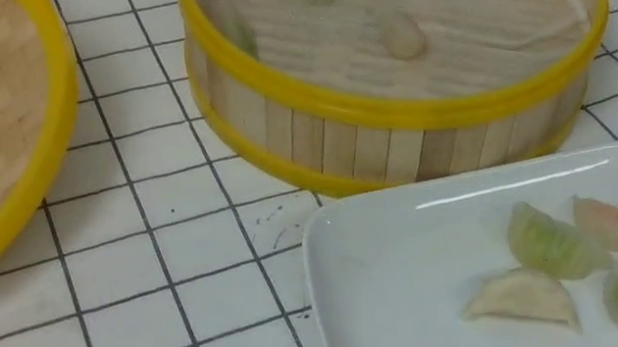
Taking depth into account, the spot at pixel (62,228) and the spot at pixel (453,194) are 0.21 meters apart.
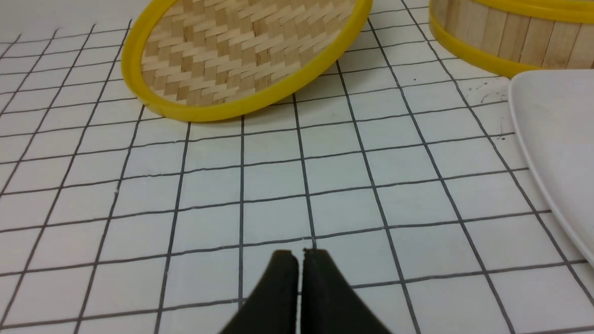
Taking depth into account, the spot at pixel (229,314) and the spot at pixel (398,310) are 0.09 meters apart.
